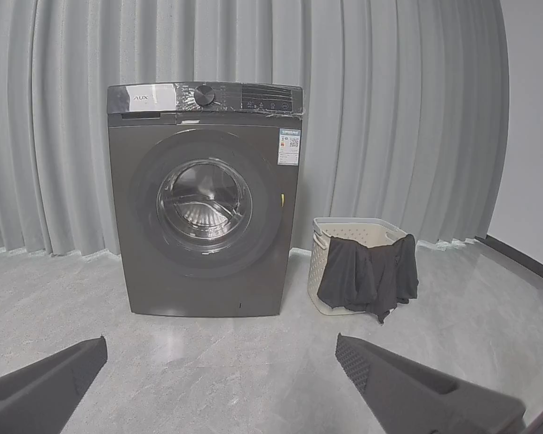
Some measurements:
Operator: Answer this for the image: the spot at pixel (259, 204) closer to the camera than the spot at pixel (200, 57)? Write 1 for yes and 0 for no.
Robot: 1
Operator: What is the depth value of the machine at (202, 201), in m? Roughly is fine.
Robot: 0.79 meters.
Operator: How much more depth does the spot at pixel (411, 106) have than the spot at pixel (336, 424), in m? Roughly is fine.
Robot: 0.87 meters.
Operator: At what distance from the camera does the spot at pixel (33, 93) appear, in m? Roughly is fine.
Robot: 0.80 meters.
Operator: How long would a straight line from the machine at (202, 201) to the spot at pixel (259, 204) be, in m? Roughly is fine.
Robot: 0.19 meters.
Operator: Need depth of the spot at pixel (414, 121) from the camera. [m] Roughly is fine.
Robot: 1.45 meters.
